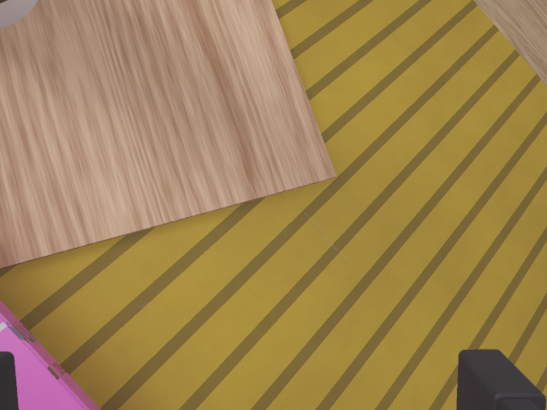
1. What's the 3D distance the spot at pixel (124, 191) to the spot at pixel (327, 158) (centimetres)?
I'd say 10.2 centimetres.
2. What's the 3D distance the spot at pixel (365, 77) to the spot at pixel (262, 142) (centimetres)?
I'd say 8.1 centimetres.
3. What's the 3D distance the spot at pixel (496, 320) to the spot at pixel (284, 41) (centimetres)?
I'd say 19.5 centimetres.
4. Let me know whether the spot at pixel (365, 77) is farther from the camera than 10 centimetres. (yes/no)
Yes.
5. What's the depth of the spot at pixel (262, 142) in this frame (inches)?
Estimated at 9.0 inches.
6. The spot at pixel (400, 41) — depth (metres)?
Approximately 0.277 metres.
